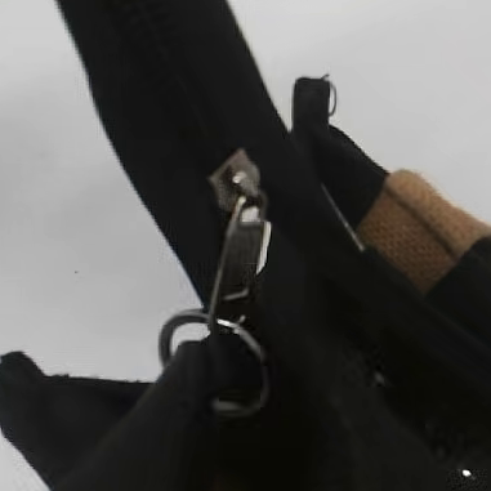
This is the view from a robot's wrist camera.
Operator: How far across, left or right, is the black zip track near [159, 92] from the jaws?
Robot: left 1.4 cm
